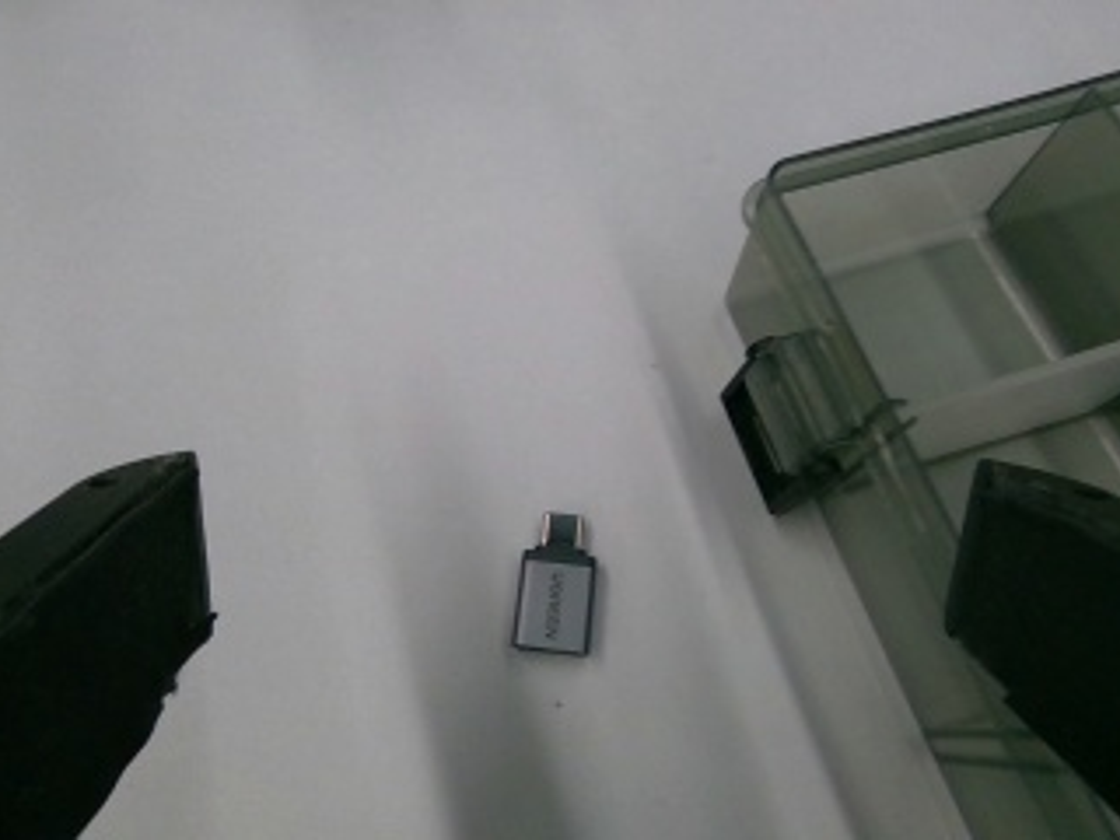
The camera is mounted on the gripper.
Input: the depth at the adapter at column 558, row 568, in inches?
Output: Its depth is about 5.7in.
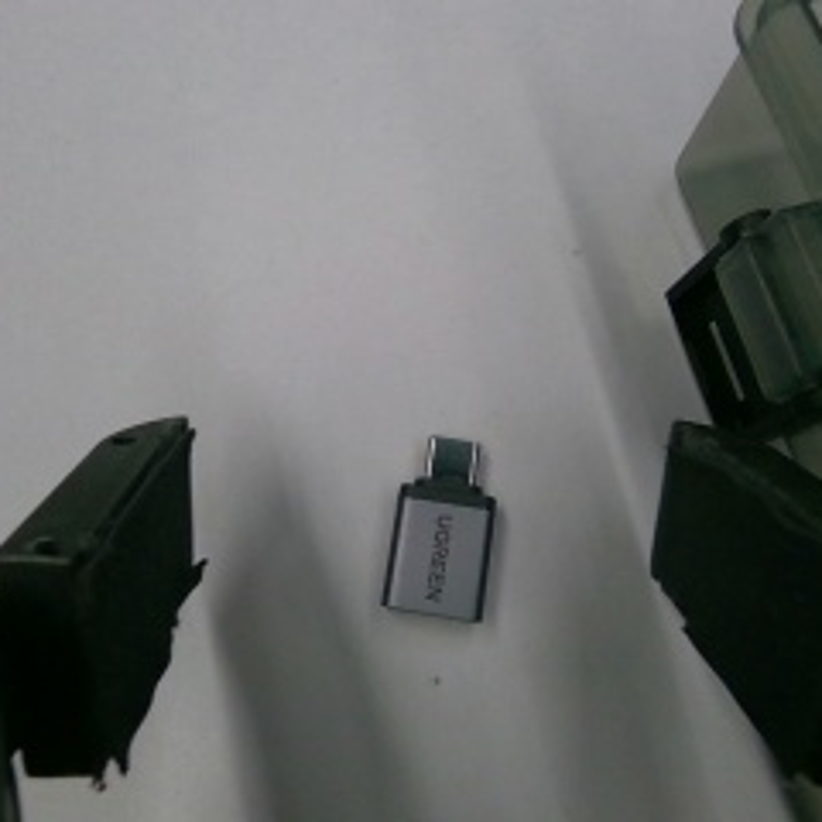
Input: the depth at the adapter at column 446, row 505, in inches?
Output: Its depth is about 4.3in.
